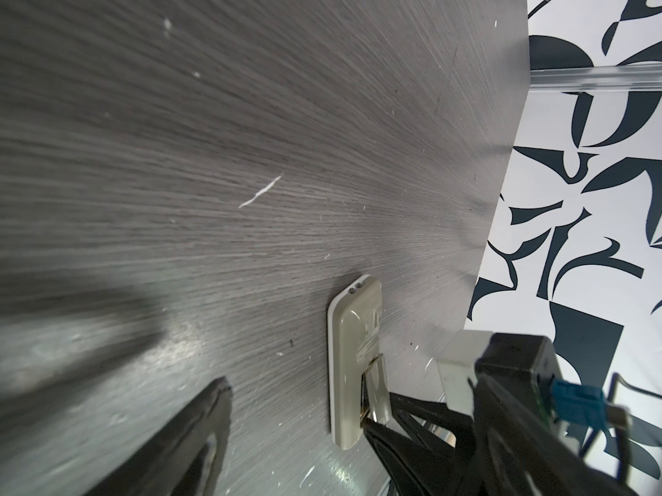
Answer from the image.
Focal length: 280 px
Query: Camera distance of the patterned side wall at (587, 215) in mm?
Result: About 584 mm
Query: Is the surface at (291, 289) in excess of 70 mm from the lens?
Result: Yes
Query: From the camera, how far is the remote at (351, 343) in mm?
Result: About 179 mm
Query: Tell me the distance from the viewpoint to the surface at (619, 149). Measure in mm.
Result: About 547 mm
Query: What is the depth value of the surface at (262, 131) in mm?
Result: About 112 mm
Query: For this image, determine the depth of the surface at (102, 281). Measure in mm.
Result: About 87 mm
